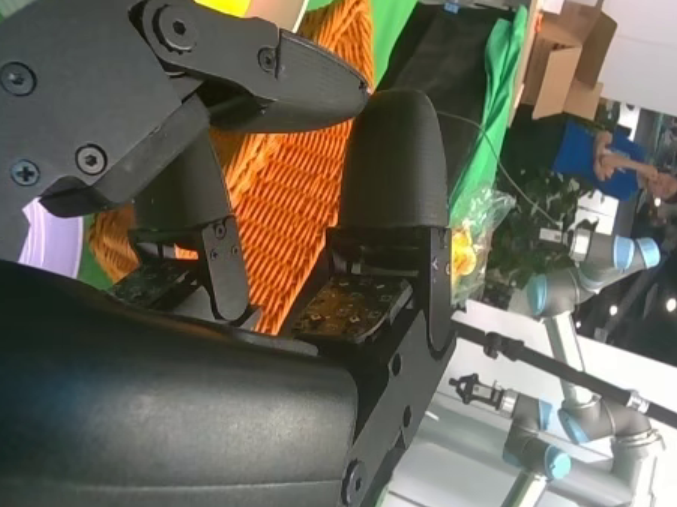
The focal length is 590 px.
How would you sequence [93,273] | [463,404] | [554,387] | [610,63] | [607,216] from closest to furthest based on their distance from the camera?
[93,273], [463,404], [554,387], [610,63], [607,216]

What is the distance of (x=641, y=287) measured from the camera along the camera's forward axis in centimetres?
567.4

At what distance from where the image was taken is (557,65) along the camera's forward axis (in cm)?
229.0

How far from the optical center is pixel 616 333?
18.108ft

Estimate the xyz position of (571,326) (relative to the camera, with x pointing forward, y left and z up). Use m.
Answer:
(1.602, -0.651, -0.204)

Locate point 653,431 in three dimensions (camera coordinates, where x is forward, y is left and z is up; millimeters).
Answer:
(1631, -905, -512)

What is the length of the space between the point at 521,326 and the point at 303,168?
62.48 inches

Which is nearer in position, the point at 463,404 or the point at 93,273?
the point at 93,273

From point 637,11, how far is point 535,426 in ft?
6.18

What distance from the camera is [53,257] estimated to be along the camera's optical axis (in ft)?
1.01

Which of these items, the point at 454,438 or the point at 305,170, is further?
the point at 454,438

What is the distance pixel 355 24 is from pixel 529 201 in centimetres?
449.1

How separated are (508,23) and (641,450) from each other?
1.22 metres

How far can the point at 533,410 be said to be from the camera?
147.5cm

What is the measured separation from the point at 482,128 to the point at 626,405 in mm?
606

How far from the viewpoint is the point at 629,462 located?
1.60 meters

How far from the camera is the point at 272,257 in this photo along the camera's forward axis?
1.593 ft

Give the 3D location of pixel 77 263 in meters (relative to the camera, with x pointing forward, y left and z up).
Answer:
(0.316, 0.138, -0.005)

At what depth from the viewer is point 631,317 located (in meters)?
5.59

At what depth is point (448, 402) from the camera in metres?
1.60

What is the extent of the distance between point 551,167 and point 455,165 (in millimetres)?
3557

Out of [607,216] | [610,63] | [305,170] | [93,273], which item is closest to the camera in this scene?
[93,273]

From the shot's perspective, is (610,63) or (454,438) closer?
(454,438)
